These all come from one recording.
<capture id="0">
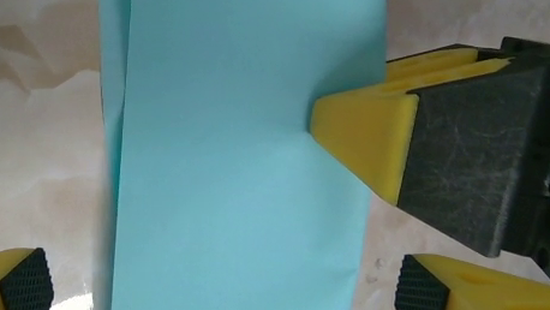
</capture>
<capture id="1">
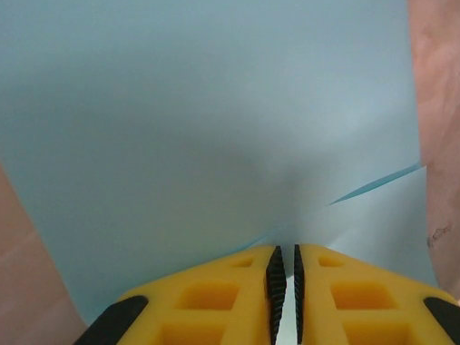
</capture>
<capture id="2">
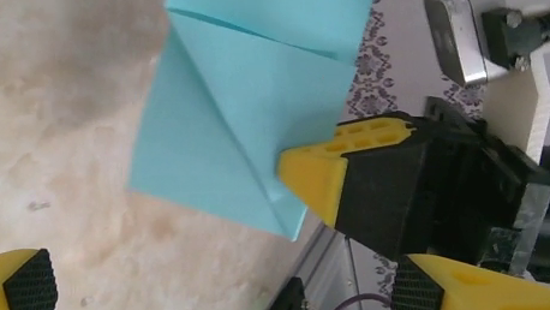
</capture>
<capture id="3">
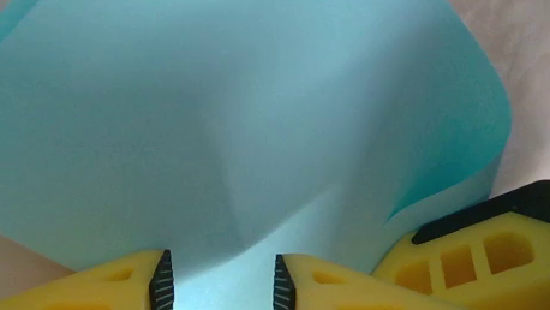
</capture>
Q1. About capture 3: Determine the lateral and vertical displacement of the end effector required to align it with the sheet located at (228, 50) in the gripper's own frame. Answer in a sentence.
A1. To center the sheet located at (228, 50) on the tool axis, the gripper moves 1 millimeter right and 41 millimeters up.

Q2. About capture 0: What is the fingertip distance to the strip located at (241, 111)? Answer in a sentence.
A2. Measured at the fingertips, my distance to the strip located at (241, 111) is 82 millimeters.

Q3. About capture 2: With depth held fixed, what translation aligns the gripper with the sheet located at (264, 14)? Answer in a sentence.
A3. In the wrist camera view, aligning the jaws with the sheet located at (264, 14) takes a move of 19 millimeters right and 11 millimeters up.

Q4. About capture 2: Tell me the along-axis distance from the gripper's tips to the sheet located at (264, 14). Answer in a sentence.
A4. Looking down the gripper's axis, the fingertips are behind the sheet located at (264, 14) by 151 millimeters.

